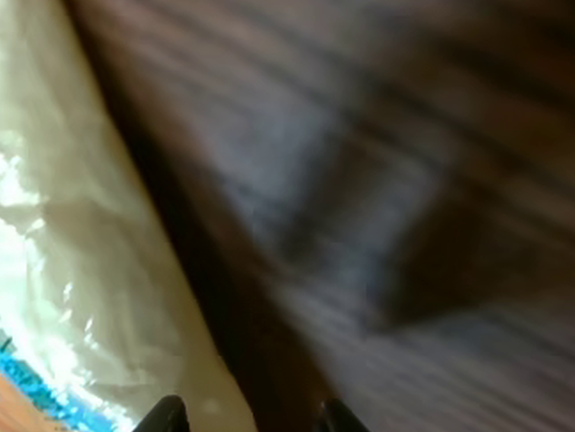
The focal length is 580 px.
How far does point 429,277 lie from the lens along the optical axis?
0.298 ft

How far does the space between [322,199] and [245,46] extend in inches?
1.01

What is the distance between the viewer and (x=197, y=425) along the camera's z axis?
0.349ft

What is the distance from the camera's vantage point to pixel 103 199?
0.299 ft

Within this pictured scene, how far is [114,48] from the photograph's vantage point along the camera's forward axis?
8.7 centimetres

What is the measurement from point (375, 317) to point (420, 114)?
0.039 m

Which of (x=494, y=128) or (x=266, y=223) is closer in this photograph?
(x=494, y=128)

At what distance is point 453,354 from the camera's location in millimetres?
99

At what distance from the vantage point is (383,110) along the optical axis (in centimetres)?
7.8

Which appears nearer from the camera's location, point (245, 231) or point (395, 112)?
point (395, 112)

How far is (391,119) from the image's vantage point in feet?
0.255

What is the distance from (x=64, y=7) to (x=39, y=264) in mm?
41

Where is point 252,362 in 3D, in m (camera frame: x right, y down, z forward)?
(-0.008, 0.031, 0.121)

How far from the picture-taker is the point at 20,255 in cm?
9.2

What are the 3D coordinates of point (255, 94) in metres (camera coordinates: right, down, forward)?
(-0.005, -0.017, 0.083)

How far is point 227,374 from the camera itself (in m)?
0.111

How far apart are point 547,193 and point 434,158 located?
0.015m

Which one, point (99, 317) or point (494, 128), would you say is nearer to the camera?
point (494, 128)

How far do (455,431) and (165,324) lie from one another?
5.8cm

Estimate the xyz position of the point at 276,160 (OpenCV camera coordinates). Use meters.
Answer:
(-0.002, -0.009, 0.088)
